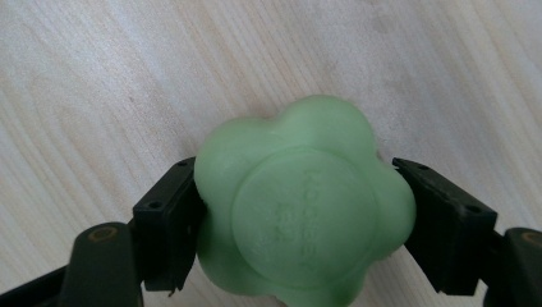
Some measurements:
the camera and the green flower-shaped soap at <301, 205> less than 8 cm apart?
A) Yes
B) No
A
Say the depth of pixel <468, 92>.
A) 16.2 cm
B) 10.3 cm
B
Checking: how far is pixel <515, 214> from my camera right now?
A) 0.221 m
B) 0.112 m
B
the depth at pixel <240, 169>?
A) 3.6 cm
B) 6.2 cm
B
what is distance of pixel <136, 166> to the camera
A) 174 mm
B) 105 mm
B
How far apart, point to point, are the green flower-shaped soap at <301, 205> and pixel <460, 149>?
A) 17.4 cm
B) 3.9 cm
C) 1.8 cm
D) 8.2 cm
D
